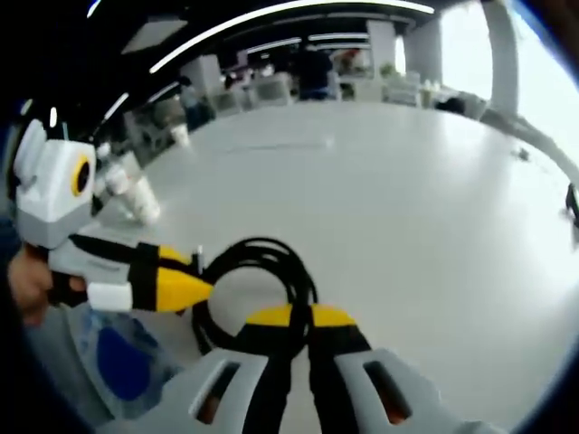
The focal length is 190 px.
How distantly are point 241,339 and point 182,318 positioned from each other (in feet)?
0.43

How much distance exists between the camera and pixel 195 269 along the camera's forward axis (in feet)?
0.46

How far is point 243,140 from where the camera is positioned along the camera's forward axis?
0.49m

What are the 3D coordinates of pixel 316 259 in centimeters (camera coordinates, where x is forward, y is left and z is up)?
(18.3, -1.8, -3.7)

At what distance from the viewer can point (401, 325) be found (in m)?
0.12

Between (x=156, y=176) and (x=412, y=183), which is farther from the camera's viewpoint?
(x=156, y=176)

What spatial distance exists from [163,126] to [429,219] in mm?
4409

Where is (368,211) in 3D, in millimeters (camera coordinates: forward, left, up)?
(220, -85, 12)

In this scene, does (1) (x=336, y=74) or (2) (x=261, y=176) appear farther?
(1) (x=336, y=74)

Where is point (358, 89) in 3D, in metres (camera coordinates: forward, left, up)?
(2.289, -0.910, 1.961)

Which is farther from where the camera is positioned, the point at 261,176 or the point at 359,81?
the point at 359,81

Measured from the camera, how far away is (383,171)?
28.0cm

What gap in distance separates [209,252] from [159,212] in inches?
7.40

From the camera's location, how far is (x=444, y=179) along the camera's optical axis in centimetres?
24.6

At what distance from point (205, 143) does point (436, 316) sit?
0.72 metres

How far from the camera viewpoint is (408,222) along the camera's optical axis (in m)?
0.20

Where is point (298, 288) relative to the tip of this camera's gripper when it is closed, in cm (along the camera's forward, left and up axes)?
(0.6, 1.0, 0.6)

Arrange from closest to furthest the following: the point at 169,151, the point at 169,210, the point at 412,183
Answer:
the point at 412,183, the point at 169,210, the point at 169,151

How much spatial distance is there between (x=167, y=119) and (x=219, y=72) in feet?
5.17

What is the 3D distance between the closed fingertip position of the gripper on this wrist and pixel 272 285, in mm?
53

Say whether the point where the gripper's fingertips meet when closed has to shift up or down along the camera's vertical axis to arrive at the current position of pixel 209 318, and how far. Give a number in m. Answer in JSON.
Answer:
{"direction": "down", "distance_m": 0.024}

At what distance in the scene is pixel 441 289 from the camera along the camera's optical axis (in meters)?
0.13

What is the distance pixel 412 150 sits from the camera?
328 mm

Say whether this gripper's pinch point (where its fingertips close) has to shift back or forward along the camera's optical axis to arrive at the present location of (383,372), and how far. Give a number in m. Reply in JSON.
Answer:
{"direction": "back", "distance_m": 0.084}

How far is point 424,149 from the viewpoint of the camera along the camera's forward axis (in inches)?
12.89

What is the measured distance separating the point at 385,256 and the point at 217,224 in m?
0.21

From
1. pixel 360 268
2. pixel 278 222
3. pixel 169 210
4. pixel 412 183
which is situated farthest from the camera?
pixel 169 210
